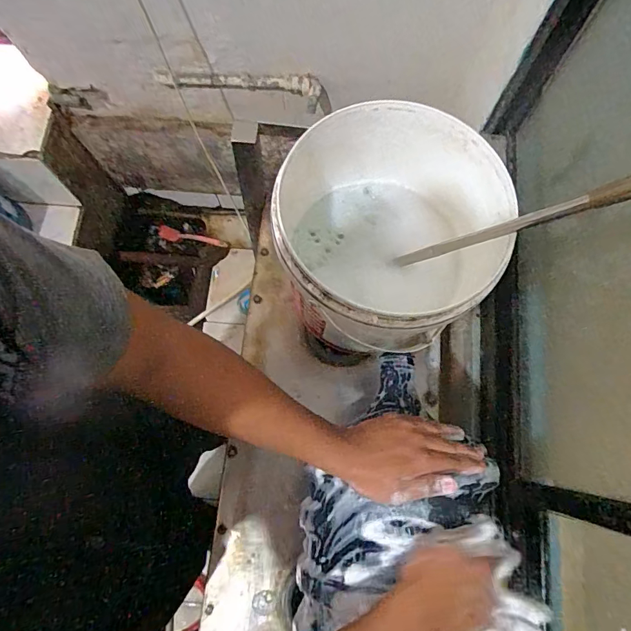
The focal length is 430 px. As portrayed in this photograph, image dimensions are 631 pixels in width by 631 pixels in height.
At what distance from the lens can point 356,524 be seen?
1.645 feet

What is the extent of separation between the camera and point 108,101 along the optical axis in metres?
1.142

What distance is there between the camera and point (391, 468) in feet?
1.509

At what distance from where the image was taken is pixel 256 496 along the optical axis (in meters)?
0.720

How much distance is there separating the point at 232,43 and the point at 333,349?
0.741 meters

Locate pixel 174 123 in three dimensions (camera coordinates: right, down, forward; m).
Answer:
(-0.394, -0.537, 1.201)

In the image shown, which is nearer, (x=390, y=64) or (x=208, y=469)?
(x=208, y=469)

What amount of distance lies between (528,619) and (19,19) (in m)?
1.423

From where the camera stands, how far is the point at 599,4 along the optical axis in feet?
1.972

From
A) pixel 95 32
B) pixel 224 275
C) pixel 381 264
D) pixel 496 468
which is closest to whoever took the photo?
pixel 496 468

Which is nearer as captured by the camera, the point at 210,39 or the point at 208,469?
the point at 208,469

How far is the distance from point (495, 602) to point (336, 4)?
3.530ft

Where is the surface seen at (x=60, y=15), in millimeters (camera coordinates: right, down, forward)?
(-548, -647, 925)

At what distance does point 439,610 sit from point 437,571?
3.2 centimetres

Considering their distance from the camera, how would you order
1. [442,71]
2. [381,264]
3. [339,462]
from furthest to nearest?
[442,71] > [381,264] > [339,462]

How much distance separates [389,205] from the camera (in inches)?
28.01

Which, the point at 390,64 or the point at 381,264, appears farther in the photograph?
the point at 390,64

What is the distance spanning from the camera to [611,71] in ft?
2.119

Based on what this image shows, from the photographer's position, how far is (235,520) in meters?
0.709

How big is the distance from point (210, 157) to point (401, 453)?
1.145m

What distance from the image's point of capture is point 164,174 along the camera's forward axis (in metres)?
1.417

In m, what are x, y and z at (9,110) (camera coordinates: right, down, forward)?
(-0.842, -0.565, 1.182)

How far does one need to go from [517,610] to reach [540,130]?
0.728m
